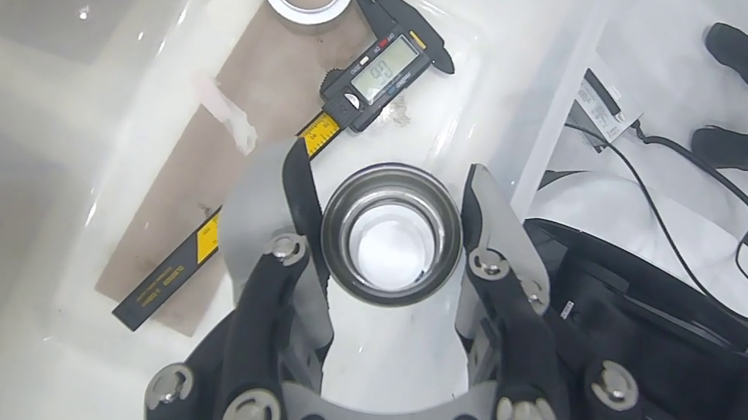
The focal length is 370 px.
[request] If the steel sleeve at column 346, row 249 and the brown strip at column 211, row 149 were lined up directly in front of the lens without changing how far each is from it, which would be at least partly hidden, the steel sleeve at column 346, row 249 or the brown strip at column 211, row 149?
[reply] The brown strip
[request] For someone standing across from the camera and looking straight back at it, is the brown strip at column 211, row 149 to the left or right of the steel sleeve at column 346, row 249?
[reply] Right
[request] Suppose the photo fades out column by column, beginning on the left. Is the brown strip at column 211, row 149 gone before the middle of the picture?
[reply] Yes
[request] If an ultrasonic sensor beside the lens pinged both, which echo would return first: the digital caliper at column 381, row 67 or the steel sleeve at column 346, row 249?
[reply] The steel sleeve
